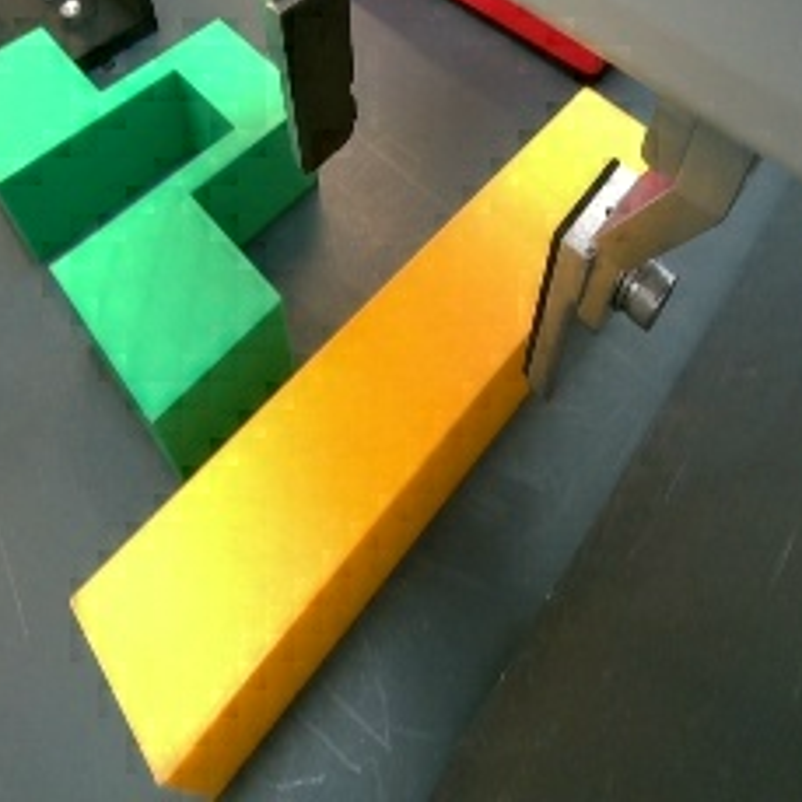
> To reach the yellow bar from the image centre, should the gripper move away from or towards the image's left edge?
1. towards
2. away from
1
> A hand reaching in from which edge of the photo is more likely to knock the yellow bar, right or left?
1. right
2. left
2
